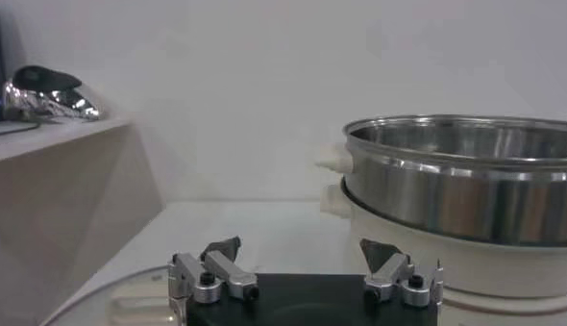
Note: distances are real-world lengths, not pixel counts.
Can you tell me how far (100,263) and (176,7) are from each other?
68.6cm

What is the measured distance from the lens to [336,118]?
2.304 feet

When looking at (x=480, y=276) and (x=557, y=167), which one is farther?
(x=480, y=276)

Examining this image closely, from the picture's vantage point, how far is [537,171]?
23.4 cm

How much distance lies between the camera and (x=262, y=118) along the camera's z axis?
0.719 m

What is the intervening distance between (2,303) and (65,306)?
746mm

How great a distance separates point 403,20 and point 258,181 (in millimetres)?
465

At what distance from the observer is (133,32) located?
70.2cm

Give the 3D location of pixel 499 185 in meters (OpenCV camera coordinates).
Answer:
(0.170, 0.017, 0.243)

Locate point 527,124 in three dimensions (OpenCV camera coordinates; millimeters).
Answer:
(341, -54, 431)

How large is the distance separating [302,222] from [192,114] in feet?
1.146

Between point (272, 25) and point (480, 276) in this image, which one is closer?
point (480, 276)

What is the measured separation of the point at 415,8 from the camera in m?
0.632

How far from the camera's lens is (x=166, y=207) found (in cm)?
74.3

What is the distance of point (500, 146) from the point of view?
0.457 m

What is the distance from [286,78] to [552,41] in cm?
53.1

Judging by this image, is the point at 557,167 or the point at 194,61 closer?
the point at 557,167

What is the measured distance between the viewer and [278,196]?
2.494 ft

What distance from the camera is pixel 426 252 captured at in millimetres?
289

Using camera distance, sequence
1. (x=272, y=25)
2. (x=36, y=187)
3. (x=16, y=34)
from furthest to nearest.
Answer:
(x=36, y=187) > (x=16, y=34) > (x=272, y=25)

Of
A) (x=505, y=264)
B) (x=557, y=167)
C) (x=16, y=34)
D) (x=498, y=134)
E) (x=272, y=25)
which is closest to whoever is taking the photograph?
(x=557, y=167)

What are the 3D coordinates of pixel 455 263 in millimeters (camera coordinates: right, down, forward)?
(153, 89, 275)

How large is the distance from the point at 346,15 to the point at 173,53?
0.382 m
